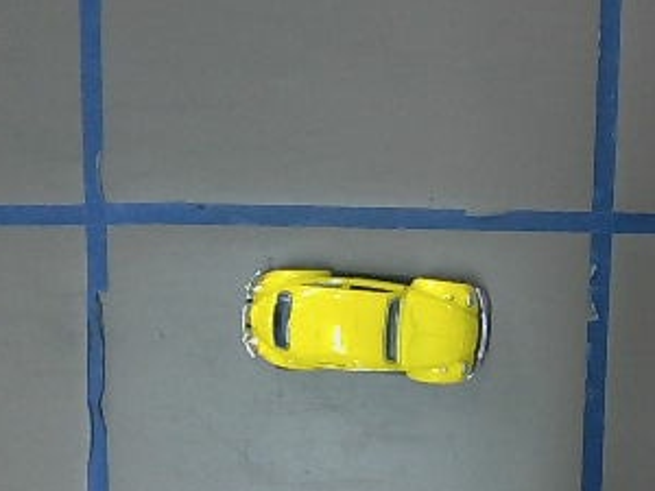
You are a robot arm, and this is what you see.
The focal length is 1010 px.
Need to know how long the car is before moving on. (in cm) -> Around 11.4cm, longest side.
will need to grip the car, how wide is it
(in cm) -> About 4.5cm.
Work out how far the car is from the camera's viewpoint. (in cm) -> Roughly 44.7cm.
